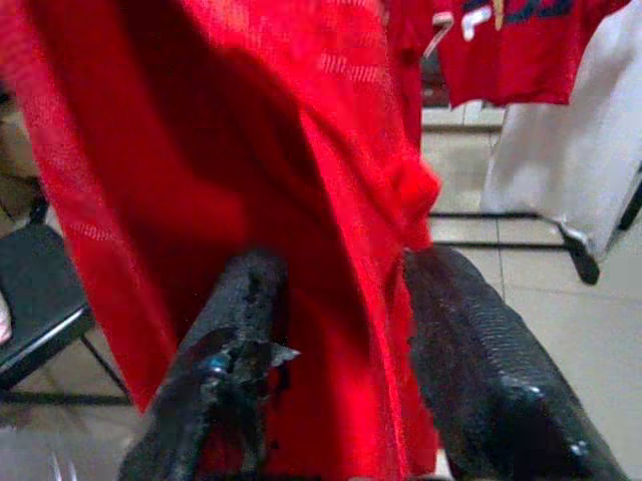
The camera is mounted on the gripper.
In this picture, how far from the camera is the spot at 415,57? About 78.3 cm
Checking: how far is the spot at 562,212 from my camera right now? About 101.1 cm
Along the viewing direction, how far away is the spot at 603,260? About 95.1 cm
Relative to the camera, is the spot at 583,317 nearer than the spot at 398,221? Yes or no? No
